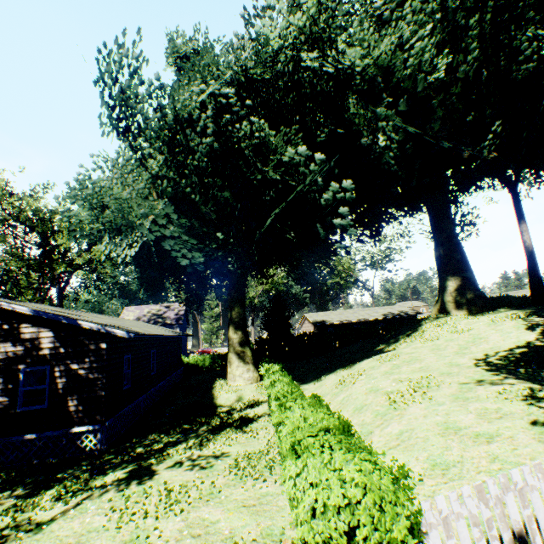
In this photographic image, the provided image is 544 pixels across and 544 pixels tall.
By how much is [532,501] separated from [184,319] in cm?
5607

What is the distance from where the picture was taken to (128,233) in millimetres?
17203

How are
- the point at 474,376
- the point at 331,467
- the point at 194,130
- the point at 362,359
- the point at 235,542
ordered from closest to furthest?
the point at 331,467
the point at 235,542
the point at 474,376
the point at 194,130
the point at 362,359

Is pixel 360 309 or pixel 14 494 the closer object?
pixel 14 494

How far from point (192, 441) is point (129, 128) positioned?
1341 cm

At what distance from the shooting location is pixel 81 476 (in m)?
8.80

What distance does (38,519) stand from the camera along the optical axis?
6.83m

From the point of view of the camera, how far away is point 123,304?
79188mm

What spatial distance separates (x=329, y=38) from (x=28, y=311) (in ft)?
59.2

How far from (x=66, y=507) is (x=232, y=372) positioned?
1341 cm

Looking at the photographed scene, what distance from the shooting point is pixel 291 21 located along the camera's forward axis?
474 inches

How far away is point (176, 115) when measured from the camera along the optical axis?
11.2 m

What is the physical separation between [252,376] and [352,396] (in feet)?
32.8

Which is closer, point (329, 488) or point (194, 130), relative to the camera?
point (329, 488)

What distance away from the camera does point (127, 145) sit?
14461 millimetres

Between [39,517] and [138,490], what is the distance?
7.43 feet

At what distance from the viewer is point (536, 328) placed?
13.8 meters

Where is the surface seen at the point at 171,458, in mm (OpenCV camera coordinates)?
(-3547, 6570, 9578)

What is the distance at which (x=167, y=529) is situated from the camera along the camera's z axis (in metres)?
6.02

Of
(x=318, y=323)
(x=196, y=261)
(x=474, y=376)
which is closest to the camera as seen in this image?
(x=474, y=376)

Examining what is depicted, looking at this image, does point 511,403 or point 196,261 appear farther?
point 196,261

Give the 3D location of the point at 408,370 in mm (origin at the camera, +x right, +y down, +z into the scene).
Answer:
(6293, 4529, 12547)

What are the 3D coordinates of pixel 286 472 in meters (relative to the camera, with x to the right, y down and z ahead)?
(0.22, 2.95, 4.01)
